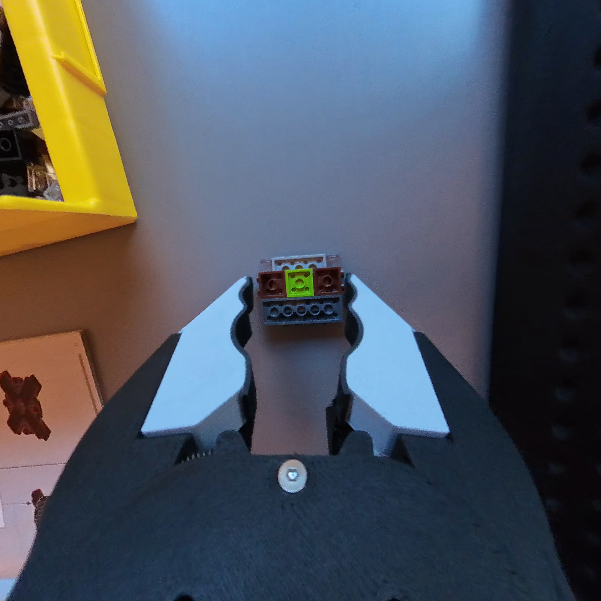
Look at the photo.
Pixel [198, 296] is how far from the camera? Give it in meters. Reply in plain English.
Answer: From the lens, pixel [198, 296] is about 0.164 meters away.
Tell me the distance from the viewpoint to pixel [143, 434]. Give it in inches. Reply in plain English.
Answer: Along the camera's viewing axis, pixel [143, 434] is 2.4 inches out.
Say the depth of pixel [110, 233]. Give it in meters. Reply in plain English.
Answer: Relative to the camera, pixel [110, 233] sits at a depth of 0.163 meters.
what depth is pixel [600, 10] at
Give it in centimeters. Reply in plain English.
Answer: The range from the camera to pixel [600, 10] is 10.9 centimeters.
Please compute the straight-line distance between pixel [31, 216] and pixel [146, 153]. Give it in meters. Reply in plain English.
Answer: Pixel [146, 153] lies at a distance from pixel [31, 216] of about 0.079 meters.
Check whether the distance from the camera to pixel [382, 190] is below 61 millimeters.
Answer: No
